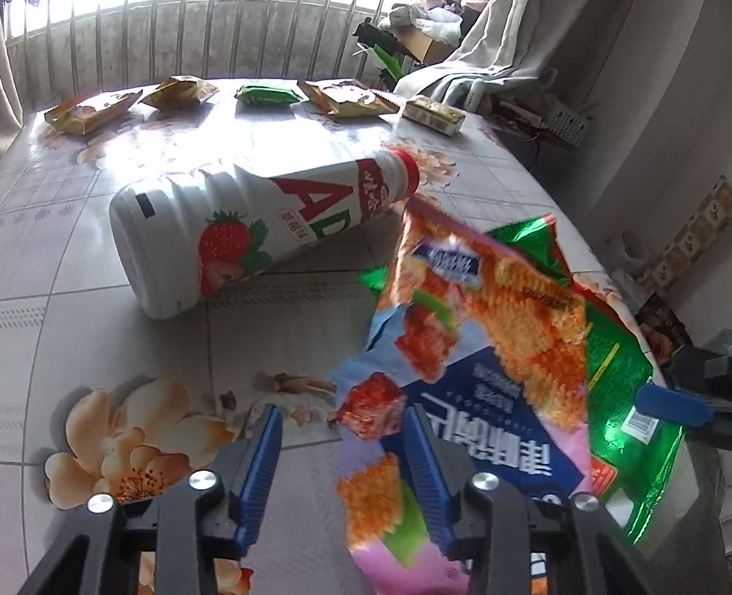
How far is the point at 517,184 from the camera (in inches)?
15.44

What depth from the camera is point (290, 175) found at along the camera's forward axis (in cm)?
15.6

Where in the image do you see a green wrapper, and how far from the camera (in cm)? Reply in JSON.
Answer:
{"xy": [617, 369], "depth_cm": 17.3}

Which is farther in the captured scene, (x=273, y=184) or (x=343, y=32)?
(x=343, y=32)

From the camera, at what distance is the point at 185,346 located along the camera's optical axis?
0.151 meters

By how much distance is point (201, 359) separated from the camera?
0.491 feet

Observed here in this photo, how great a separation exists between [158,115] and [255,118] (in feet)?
0.369

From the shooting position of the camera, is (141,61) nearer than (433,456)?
No

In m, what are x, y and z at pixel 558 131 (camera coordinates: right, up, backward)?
(0.686, 0.597, -1.005)

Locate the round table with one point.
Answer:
(25, 347)

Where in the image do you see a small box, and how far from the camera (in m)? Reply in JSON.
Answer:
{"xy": [435, 113], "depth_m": 0.414}

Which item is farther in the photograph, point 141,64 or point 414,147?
point 141,64

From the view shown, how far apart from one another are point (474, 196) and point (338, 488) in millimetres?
294

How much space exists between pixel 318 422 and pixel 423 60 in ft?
4.967

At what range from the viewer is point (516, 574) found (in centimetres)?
4.4

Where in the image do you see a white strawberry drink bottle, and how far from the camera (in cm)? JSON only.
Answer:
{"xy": [247, 227], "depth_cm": 14.2}

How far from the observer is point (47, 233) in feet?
0.548

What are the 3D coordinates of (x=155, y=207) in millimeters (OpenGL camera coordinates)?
(-79, 37, -114)

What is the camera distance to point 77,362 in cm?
12.6

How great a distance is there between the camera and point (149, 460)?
11.2 cm

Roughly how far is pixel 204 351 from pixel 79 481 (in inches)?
3.44
